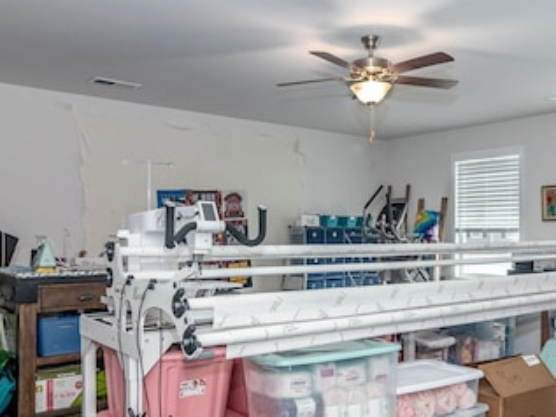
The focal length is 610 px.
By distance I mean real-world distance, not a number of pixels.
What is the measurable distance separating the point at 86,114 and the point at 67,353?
9.28 ft

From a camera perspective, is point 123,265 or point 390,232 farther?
point 390,232

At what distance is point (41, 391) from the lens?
3.51 meters

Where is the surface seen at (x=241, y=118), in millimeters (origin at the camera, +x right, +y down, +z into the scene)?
(-383, -963, 6752)

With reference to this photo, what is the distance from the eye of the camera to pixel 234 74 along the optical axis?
495cm

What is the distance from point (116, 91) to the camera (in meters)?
5.66

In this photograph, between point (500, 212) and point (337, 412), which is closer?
point (337, 412)

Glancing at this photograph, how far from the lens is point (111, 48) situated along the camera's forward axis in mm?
4334

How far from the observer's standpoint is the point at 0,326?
12.2 ft

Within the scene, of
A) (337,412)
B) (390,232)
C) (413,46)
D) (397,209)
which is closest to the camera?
(337,412)

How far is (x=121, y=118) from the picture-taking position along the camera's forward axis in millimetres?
5988

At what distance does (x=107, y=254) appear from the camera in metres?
2.66

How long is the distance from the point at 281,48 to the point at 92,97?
2.33 metres

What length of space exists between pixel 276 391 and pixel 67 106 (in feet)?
13.9

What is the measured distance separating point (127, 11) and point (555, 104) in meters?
4.12

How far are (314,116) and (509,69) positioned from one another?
2416mm

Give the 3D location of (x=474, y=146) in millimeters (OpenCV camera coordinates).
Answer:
(2277, -714, 6944)

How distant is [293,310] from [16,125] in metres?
4.16

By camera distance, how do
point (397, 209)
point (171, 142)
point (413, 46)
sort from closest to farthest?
point (413, 46)
point (171, 142)
point (397, 209)

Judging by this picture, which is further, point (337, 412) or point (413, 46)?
point (413, 46)

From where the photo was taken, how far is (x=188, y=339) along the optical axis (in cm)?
190

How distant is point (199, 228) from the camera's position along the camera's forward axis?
2.11 meters

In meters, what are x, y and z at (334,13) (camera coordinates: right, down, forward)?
(0.33, -1.11, 3.57)
